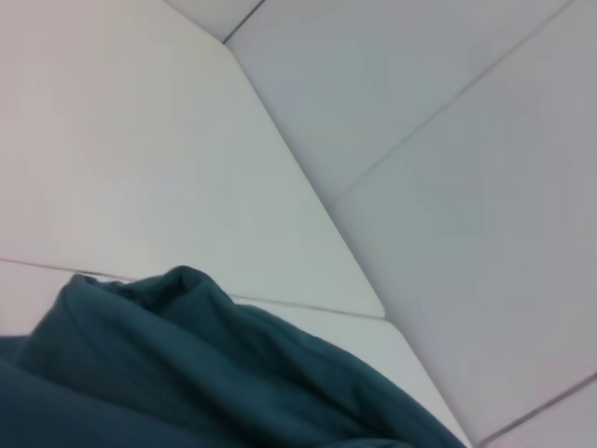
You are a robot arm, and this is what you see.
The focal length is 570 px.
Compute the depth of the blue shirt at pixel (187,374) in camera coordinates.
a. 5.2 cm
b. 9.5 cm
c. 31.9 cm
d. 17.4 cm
c
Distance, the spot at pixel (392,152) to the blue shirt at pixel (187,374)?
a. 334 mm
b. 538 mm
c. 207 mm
b
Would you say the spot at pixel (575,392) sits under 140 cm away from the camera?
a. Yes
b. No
a
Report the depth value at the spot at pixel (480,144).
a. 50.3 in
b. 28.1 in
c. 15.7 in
b
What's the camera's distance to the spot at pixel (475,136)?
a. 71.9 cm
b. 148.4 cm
a
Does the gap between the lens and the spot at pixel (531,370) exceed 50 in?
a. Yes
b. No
b
